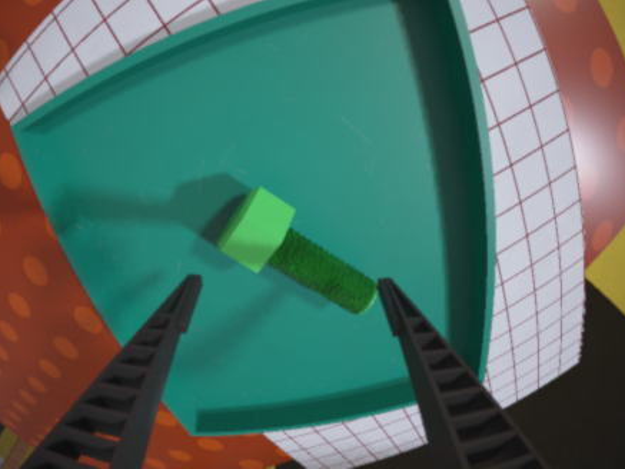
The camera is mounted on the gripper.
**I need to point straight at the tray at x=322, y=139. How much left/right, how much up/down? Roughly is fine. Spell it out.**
right: one centimetre; up: four centimetres

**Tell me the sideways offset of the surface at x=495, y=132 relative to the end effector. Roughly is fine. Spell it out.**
right: ten centimetres

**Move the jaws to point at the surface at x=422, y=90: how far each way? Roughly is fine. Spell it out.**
right: six centimetres; up: seven centimetres

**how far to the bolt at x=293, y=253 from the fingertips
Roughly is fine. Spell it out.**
two centimetres

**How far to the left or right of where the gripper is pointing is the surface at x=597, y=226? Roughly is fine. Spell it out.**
right: twenty-one centimetres

